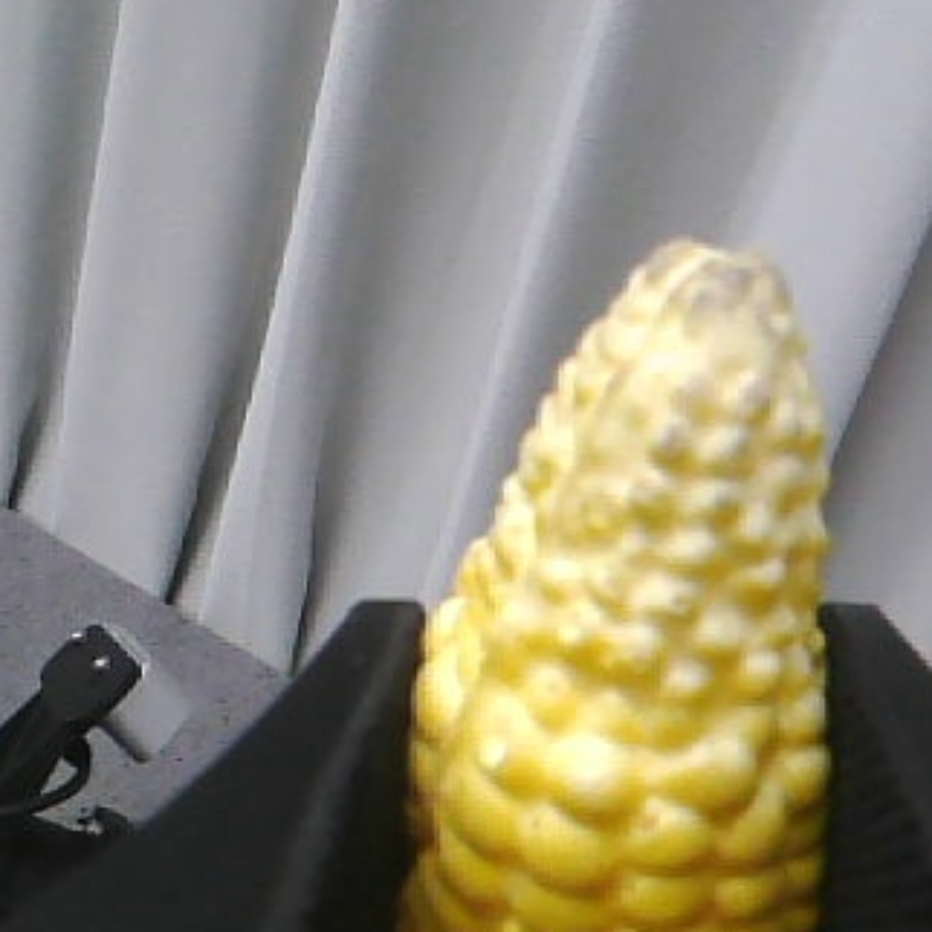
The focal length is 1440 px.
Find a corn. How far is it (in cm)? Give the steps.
Pixel: (617, 756)
Opposite edges: (423, 663), (820, 671)
Span in the image = sqrt((820 - 423)**2 + (671 - 663)**2) = 397 px
Actual span ~ 2.8 cm
Depth = focal length * actual span / span in the image = 1440 * 2.8 / 397 = 10.2 cm
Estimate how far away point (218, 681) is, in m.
0.812
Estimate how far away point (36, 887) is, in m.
0.414
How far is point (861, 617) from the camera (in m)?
0.109
